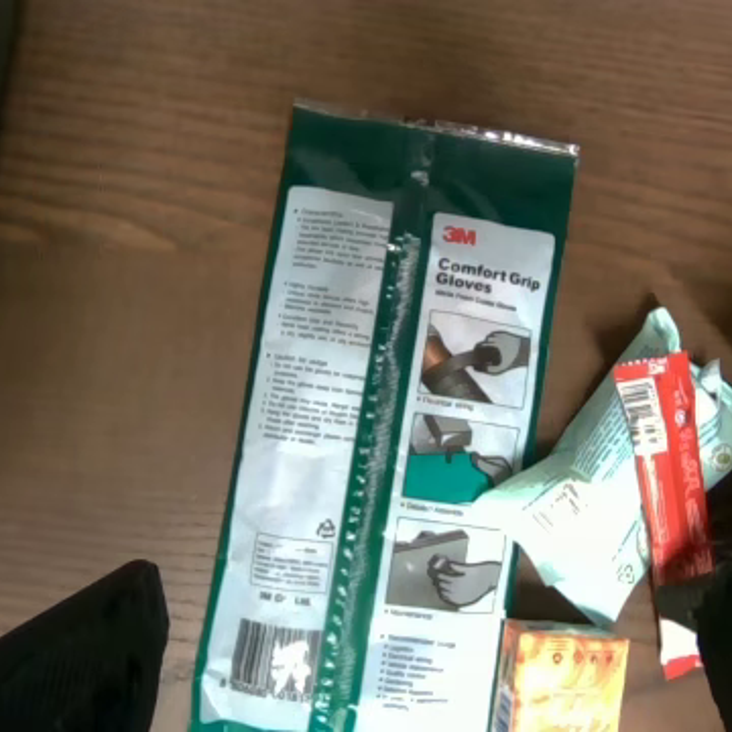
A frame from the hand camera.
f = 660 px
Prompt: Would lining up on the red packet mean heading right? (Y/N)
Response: Y

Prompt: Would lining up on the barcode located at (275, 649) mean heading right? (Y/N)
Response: N

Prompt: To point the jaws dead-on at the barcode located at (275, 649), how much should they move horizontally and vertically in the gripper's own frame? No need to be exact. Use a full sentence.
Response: The alignment correction needed for the barcode located at (275, 649) in the gripper's frame is 6 cm to the left and 16 cm down.

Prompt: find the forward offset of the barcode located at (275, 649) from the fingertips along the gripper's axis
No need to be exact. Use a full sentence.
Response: The gripper's remaining advance to be level with the barcode located at (275, 649) is 13 cm.

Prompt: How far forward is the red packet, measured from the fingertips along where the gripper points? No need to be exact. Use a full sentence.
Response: The approach depth from the fingertips to the red packet is about 19 cm.

